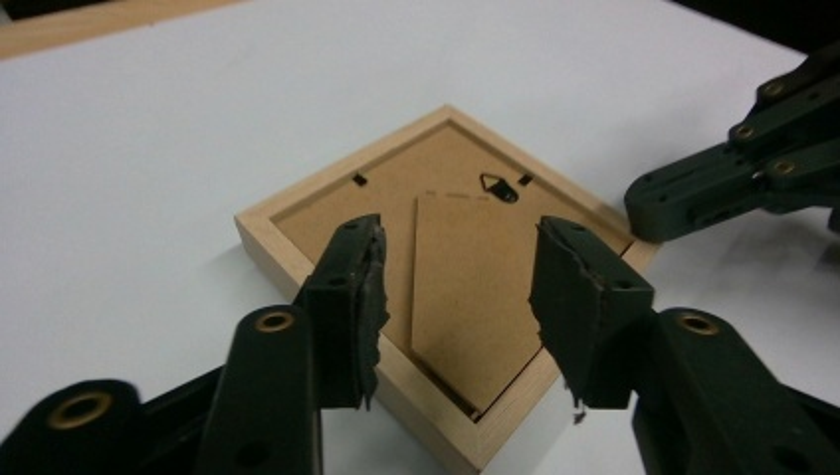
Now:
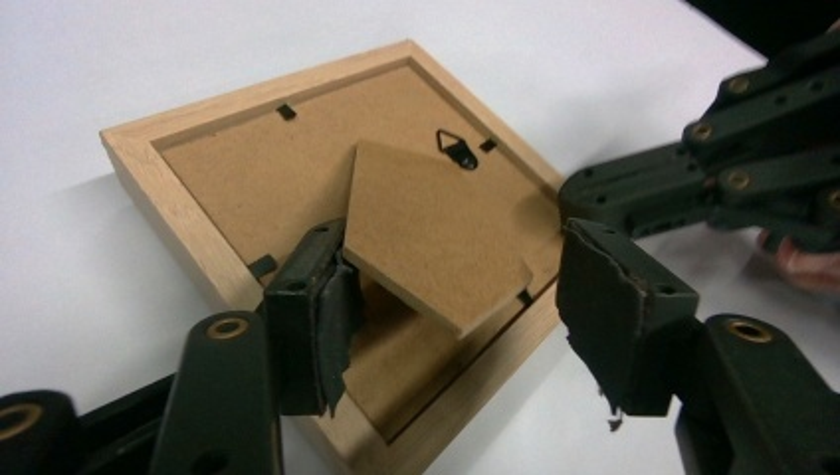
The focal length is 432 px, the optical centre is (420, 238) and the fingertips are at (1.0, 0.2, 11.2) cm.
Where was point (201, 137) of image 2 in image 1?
[301, 209]
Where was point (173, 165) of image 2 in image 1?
[286, 233]
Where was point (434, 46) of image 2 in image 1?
[474, 105]
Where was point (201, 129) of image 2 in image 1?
[301, 203]
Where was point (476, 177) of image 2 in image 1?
[517, 207]
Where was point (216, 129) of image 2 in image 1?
[312, 201]
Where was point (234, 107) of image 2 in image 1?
[322, 183]
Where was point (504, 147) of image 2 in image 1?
[538, 179]
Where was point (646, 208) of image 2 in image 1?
[705, 201]
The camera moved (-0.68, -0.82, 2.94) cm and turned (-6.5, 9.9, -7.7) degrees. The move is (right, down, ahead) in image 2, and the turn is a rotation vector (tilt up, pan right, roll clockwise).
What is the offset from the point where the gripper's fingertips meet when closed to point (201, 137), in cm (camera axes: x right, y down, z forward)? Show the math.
Match in image 1: (301, 209)
Lens distortion: small
With the camera's turn undone = (301, 209) rotated by (6.5, -9.9, 7.7) degrees = (222, 133)
Shift in x = 222 - 201 = 21 px
Pixels from centre = 222 - 420 = -198 px
Depth = (focal length * move right - pixels from centre * move ahead) / shift = (432 * (-0.68) - (-198) * 2.94) / 21 = (-293.76 - (-582.12)) / 21 = 288.36 / 21 = 13.7 cm
Right of the camera = (x - centre x) * depth / focal length = (201 - 420) * 13.7 / 432 = -6.9 cm
Down from the camera = (y - centre y) * depth / focal length = (137 - 238) * 13.7 / 432 = -3.2 cm
From the fingertips = (right, down, depth) - fingertips = (-6.9, -3.2, 13.7) - (1.0, 0.2, 11.2) = (-7.9, -3.4, 2.5) cm
If I closed now, would that point be between the fingertips? no
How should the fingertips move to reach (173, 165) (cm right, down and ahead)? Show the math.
Match in image 1: (286, 233)
Lens distortion: small
With the camera's turn undone = (286, 233) rotated by (6.5, -9.9, 7.7) degrees = (202, 157)
Shift in x = 202 - 173 = 29 px
Pixels from centre = 202 - 420 = -218 px
Depth = (focal length * move right - pixels from centre * move ahead) / shift = (432 * (-0.68) - (-218) * 2.94) / 29 = (-293.76 - (-640.92)) / 29 = 347.16 / 29 = 12.0 cm
Right of the camera = (x - centre x) * depth / focal length = (173 - 420) * 12.0 / 432 = -6.9 cm
Down from the camera = (y - centre y) * depth / focal length = (165 - 238) * 12.0 / 432 = -2.0 cm
From the fingertips = (right, down, depth) - fingertips = (-6.9, -2.0, 12.0) - (1.0, 0.2, 11.2) = (-7.9, -2.2, 0.8) cm
If I closed now, would that point be between the fingertips? no
